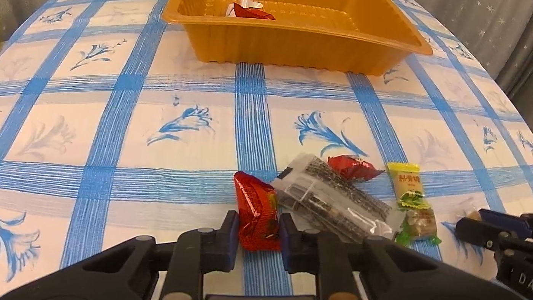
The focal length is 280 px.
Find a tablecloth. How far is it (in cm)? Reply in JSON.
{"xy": [123, 122], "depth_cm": 21.1}
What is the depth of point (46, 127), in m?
0.20
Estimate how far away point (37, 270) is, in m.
0.13
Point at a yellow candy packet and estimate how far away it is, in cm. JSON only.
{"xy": [406, 184], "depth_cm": 19.6}
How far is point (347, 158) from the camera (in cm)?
19.9
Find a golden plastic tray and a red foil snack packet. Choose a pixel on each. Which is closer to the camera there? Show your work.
Golden plastic tray: at (394, 23), depth ~ 29.7 cm
Red foil snack packet: at (256, 209), depth ~ 14.9 cm
Compare the depths: 14.9 < 29.7
Closer: red foil snack packet
